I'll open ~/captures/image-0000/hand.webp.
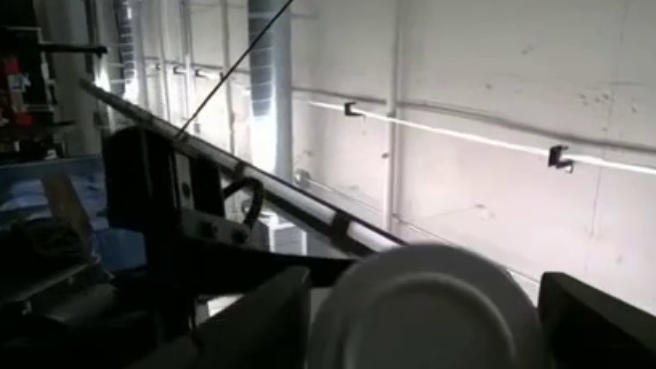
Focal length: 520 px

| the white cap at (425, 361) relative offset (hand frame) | left by 0.2 centimeters / down by 0.3 centimeters / back by 1.9 centimeters |
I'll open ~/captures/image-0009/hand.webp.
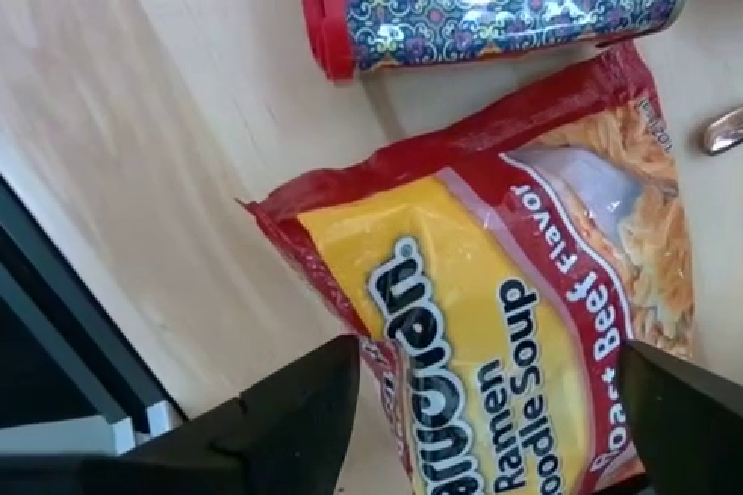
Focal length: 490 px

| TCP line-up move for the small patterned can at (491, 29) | left by 0.1 centimeters / up by 6.8 centimeters |
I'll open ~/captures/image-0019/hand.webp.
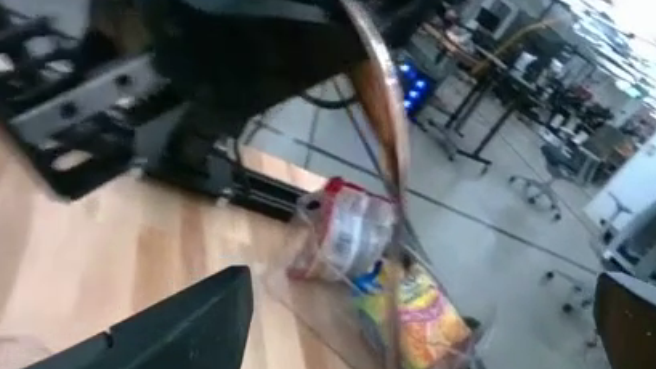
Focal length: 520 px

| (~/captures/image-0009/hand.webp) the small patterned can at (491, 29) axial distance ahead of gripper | 1.9 centimeters |
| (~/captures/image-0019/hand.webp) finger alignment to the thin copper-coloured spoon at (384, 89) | left by 0.9 centimeters / up by 3.4 centimeters |
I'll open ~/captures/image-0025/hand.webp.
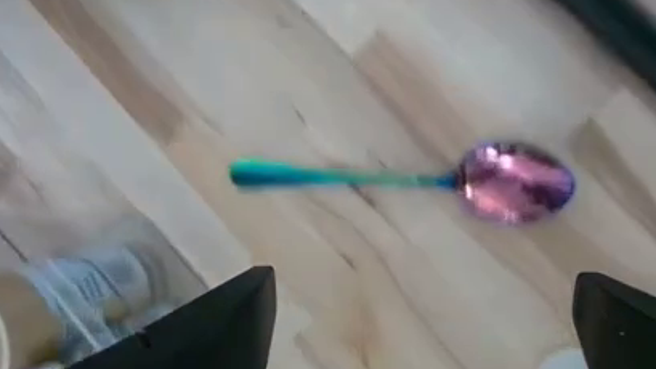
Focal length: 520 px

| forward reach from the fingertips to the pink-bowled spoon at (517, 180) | 15.7 centimeters |
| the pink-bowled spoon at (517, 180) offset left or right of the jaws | right by 6.0 centimeters |
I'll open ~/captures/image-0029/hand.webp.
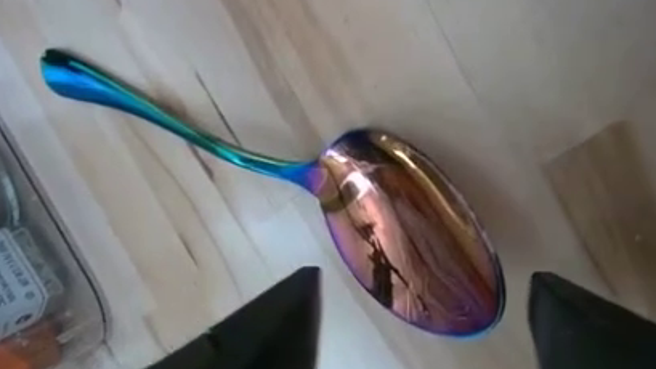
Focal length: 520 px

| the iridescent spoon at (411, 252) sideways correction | left by 0.4 centimeters |
